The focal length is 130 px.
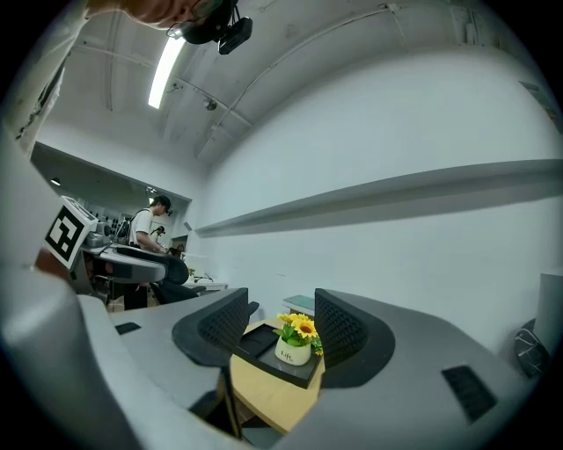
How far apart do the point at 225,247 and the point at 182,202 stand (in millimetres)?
2673

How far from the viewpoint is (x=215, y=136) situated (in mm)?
2301

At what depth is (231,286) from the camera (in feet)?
4.51

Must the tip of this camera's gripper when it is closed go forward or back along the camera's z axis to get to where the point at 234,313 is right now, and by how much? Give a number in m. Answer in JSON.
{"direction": "back", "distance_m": 0.020}

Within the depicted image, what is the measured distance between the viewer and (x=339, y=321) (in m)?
0.08

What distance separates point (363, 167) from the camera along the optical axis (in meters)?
0.60

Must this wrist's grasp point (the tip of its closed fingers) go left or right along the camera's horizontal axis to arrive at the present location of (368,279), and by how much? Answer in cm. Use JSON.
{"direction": "right", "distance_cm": 45.3}

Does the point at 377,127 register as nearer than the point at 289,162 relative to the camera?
Yes

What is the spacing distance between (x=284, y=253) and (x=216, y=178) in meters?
2.17

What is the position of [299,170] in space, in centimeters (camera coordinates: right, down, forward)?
(12.5, -38.5, 92.0)

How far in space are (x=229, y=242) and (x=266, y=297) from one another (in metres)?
0.93

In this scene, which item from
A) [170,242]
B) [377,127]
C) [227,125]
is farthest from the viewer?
[170,242]

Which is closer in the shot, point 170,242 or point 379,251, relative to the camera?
point 379,251

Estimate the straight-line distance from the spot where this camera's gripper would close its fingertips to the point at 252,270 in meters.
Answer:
1.21

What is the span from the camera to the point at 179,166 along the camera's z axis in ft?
8.52

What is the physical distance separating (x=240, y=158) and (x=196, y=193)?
1.83 metres

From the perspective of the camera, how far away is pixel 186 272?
21.03 inches

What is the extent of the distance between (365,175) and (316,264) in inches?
23.18

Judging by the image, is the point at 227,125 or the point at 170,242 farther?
the point at 170,242

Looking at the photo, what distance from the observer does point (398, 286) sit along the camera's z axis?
1.591 feet

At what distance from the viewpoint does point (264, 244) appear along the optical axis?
1188 mm

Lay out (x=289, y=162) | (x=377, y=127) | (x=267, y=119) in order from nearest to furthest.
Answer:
(x=377, y=127)
(x=289, y=162)
(x=267, y=119)

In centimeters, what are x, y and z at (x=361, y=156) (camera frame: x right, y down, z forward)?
(43.9, -37.1, 62.5)

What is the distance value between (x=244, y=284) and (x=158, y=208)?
1.45 m

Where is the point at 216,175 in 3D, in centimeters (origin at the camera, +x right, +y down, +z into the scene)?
(-132.9, -97.8, 247.0)

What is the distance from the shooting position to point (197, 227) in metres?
2.43

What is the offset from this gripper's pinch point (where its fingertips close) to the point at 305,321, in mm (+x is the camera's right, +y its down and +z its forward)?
(90, 294, 301)
